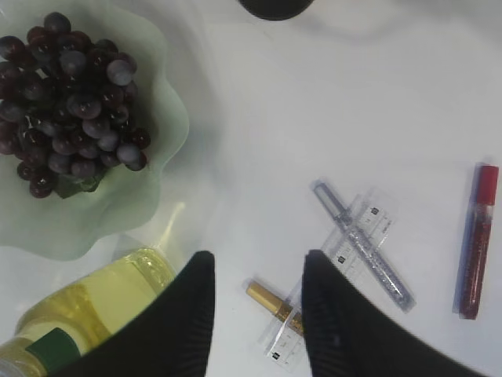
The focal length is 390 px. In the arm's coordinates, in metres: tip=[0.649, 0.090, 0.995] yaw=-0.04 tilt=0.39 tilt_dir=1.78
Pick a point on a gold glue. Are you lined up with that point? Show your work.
Gold glue: pixel (274, 302)
Spot straight below the gripper: (279, 213)
Error right in the picture ≈ -0.003 m
Error up in the picture ≈ -0.076 m
Picture right, in the arm's axes = (cos(yaw), sin(yaw)) = (cos(-0.04), sin(-0.04)) = (0.999, -0.040)
Picture up, in the arm's axes = (-sin(yaw), cos(yaw)) = (0.040, 0.999)
Move = error right · picture right + error up · picture up = -0.003 · (0.999, -0.040) + (-0.076) · (0.040, 0.999) = (-0.006, -0.076) m
New position = tip + move = (0.649, 0.090) + (-0.006, -0.076) = (0.643, 0.014) m
Length of the move = √((-0.006)² + (-0.076)²) = 0.076 m
Lined up (within 0.02 m)? 0.076 ≥ 0.02, so no
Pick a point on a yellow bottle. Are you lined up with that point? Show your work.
Yellow bottle: pixel (94, 302)
Spot straight below the gripper: (279, 213)
Error right in the picture ≈ -0.108 m
Error up in the picture ≈ -0.045 m
Picture right, in the arm's axes = (cos(yaw), sin(yaw)) = (cos(-0.04), sin(-0.04)) = (0.999, -0.040)
Picture up, in the arm's axes = (-sin(yaw), cos(yaw)) = (0.040, 0.999)
Move = error right · picture right + error up · picture up = -0.108 · (0.999, -0.040) + (-0.045) · (0.040, 0.999) = (-0.110, -0.041) m
New position = tip + move = (0.649, 0.090) + (-0.110, -0.041) = (0.539, 0.049) m
Length of the move = √((-0.110)² + (-0.041)²) = 0.117 m
Lined up (within 0.02 m)? 0.117 ≥ 0.02, so no
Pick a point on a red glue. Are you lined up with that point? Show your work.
Red glue: pixel (475, 240)
Spot straight below the gripper: (279, 213)
Error right in the picture ≈ 0.162 m
Error up in the picture ≈ -0.018 m
Picture right, in the arm's axes = (cos(yaw), sin(yaw)) = (cos(-0.04), sin(-0.04)) = (0.999, -0.040)
Picture up, in the arm's axes = (-sin(yaw), cos(yaw)) = (0.040, 0.999)
Move = error right · picture right + error up · picture up = 0.162 · (0.999, -0.040) + (-0.018) · (0.040, 0.999) = (0.161, -0.024) m
New position = tip + move = (0.649, 0.090) + (0.161, -0.024) = (0.810, 0.066) m
Length of the move = √(0.161² + (-0.024)²) = 0.163 m
Lined up (within 0.02 m)? 0.163 ≥ 0.02, so no
